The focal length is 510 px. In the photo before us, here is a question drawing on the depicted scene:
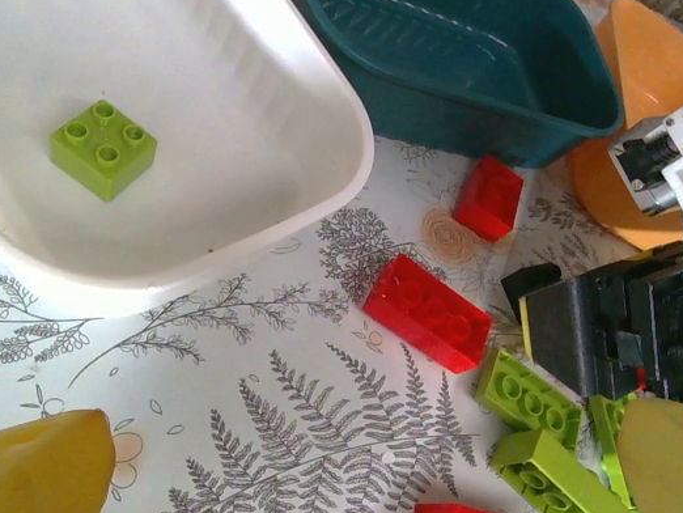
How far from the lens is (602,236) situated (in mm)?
391

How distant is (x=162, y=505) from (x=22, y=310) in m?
0.09

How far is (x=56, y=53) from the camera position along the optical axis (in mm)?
253

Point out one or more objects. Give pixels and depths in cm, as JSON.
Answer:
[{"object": "teal tray", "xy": [455, 47], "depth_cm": 40.7}, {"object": "orange tray", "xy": [639, 75], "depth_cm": 50.8}, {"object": "white tray", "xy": [326, 126], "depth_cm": 25.3}]

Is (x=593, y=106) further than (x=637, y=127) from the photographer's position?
Yes

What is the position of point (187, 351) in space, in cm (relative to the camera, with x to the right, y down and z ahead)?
(-6.7, 4.1, 22.4)

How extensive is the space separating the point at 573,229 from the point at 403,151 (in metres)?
0.15

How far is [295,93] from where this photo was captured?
0.26m

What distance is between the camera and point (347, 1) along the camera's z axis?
0.37 metres

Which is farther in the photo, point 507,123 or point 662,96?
point 662,96

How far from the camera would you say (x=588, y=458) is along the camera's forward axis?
0.962ft

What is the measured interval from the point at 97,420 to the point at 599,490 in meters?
0.25

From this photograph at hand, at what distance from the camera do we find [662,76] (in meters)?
0.50

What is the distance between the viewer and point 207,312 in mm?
235

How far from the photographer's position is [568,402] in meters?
0.29

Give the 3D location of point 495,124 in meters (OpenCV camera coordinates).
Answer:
(0.095, -0.081, 0.309)

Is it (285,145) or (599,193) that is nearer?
(285,145)

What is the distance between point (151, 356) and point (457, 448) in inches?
6.15
